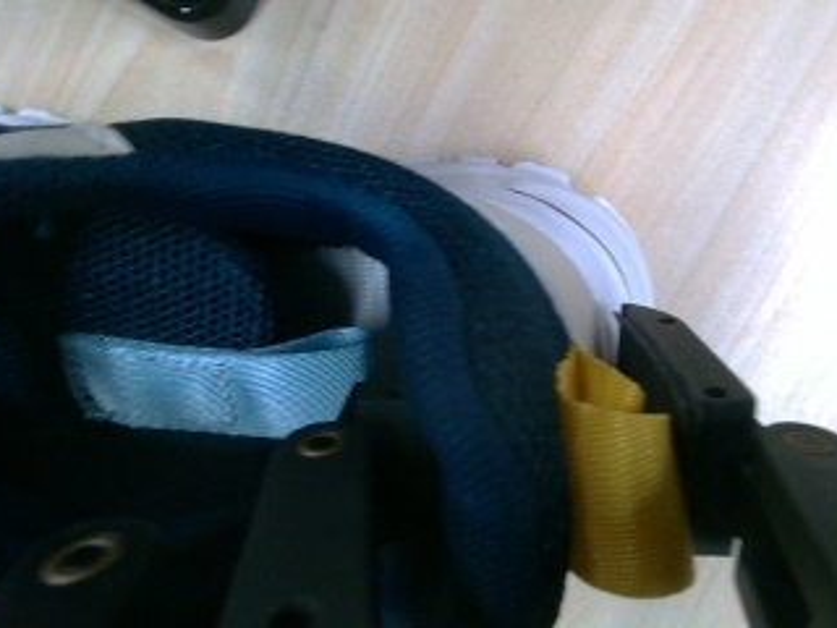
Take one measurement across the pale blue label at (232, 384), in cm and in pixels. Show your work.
Actual size ≈ 4.7 cm
Opposite edges: (72, 388), (354, 382)
Size in the image = √((354 − 72)² + (388 − 382)²) = 282 px
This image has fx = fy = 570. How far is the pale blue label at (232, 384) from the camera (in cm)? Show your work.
Distance from the camera = focal length × actual size / size in the image = 570 × 4.7 / 282 = 9.5 cm
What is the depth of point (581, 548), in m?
0.075
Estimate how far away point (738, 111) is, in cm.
14.9
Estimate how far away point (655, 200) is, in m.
0.152
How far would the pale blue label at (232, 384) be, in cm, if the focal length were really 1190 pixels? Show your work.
Distance from the camera = focal length × actual size / size in the image = 1190 × 4.7 / 282 = 19.8 cm
